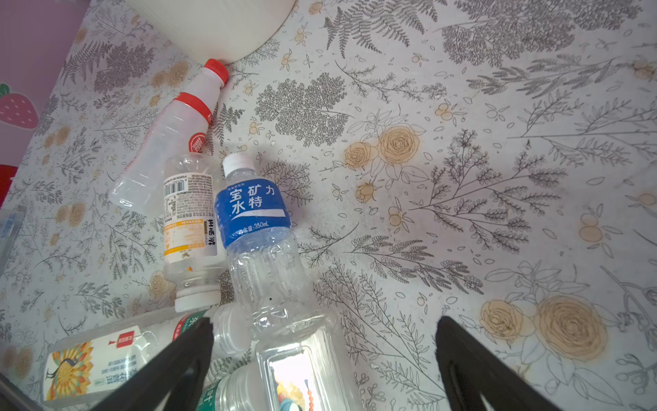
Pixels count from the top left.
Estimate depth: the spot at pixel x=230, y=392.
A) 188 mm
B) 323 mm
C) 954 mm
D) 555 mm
A)
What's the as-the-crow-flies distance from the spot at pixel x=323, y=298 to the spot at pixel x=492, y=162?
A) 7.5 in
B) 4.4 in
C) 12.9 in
A)
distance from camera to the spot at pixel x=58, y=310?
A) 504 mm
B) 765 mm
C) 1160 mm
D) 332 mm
D)
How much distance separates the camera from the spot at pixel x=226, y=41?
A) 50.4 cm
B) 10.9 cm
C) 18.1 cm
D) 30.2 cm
D)
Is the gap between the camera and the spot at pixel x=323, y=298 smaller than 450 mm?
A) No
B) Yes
B)
